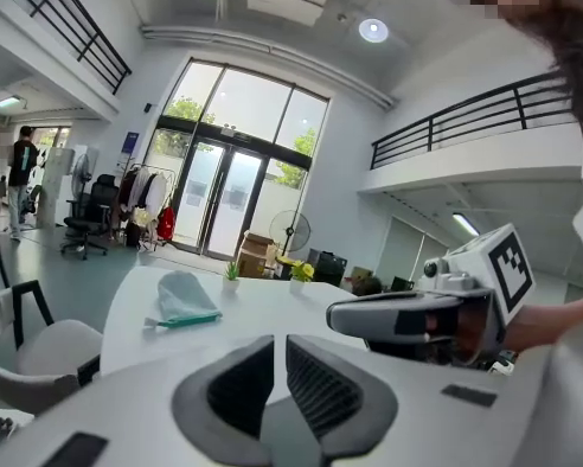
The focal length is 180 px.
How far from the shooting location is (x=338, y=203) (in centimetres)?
377.9

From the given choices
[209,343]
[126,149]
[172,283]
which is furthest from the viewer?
[126,149]

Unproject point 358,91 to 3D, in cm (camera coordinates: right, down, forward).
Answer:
(160.9, -334.9, 353.2)

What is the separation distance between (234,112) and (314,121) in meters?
1.782

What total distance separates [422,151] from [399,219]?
1.997 meters

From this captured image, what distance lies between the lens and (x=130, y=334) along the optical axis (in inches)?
9.10

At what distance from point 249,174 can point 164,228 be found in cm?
196.9

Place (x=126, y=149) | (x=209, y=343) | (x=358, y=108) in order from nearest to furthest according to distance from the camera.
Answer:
1. (x=209, y=343)
2. (x=126, y=149)
3. (x=358, y=108)

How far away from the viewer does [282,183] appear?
3.741 metres

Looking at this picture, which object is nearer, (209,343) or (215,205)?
(209,343)

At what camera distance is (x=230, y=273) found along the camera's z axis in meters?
0.612

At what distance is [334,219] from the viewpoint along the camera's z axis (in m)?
3.781

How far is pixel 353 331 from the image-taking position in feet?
0.420

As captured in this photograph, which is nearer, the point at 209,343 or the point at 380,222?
the point at 209,343

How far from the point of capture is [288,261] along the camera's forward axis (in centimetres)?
301.2

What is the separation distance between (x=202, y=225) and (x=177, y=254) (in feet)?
2.502

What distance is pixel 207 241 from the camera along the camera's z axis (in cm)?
344.2

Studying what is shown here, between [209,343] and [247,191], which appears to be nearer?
[209,343]

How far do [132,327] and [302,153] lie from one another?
159.52 inches

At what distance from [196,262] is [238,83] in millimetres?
3953

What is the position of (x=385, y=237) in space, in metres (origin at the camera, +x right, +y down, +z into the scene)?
(2.317, 0.078, 4.146)

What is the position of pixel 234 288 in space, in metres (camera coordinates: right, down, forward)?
(-0.209, 0.201, 0.607)

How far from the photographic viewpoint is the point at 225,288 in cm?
60.1
